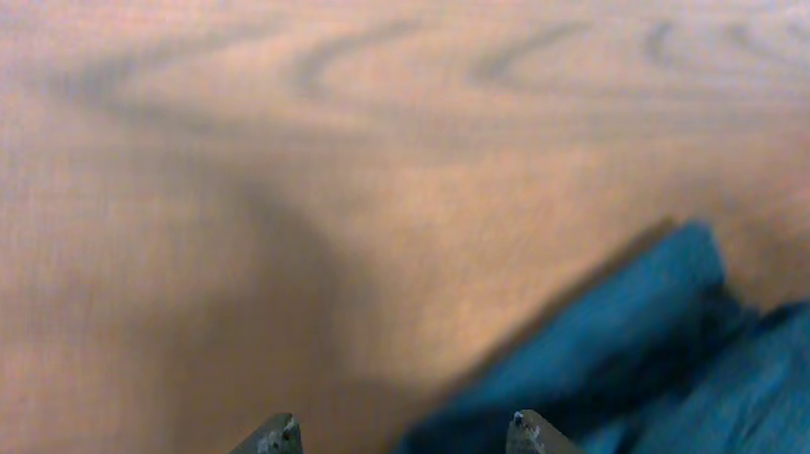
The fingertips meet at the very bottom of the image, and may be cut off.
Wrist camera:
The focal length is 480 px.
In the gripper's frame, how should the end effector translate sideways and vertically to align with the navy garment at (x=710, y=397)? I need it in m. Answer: 0.133 metres right, then 0.070 metres down
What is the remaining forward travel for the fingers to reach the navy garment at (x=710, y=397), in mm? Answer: approximately 91 millimetres
